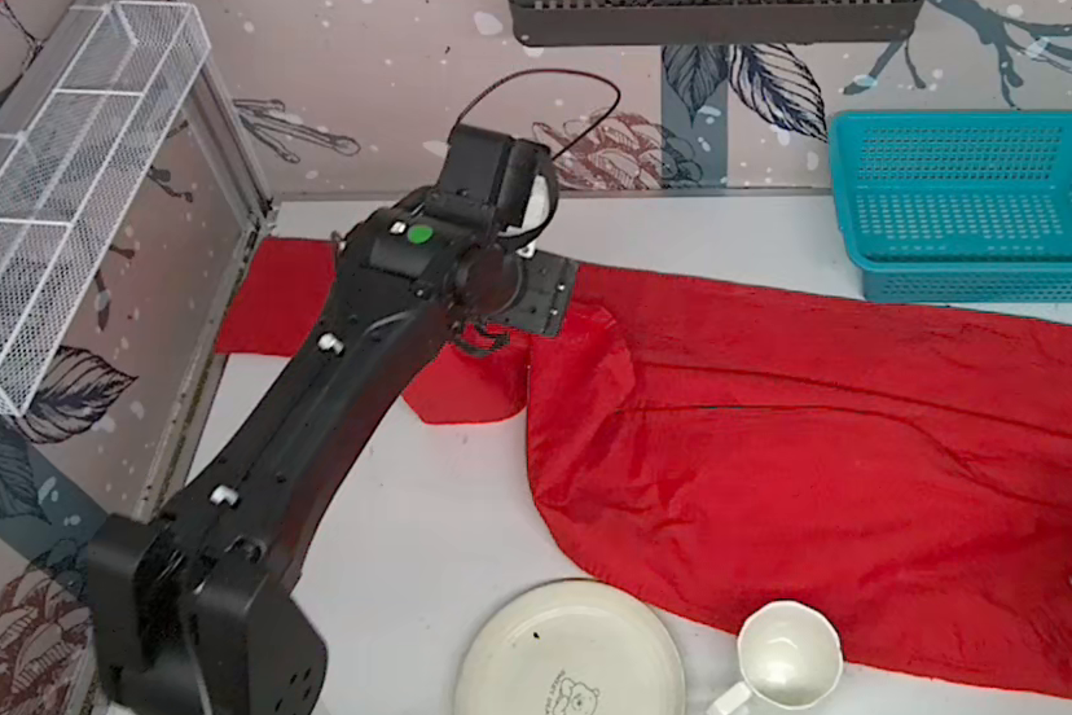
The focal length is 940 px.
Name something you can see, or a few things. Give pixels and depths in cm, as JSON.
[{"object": "teal plastic basket", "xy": [1027, 204], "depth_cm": 124.0}, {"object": "cream round plate", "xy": [570, 701], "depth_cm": 83.2}, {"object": "cream ceramic mug", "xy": [791, 654], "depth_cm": 81.7}]
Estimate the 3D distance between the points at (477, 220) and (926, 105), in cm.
75.1
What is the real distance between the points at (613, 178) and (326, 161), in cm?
38.4
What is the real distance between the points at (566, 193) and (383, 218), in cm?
70.7
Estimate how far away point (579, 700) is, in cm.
83.2
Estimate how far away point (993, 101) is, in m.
1.199
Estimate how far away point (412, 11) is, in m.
1.104
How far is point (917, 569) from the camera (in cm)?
89.2
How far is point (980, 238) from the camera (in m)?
1.200
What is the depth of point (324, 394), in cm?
50.5
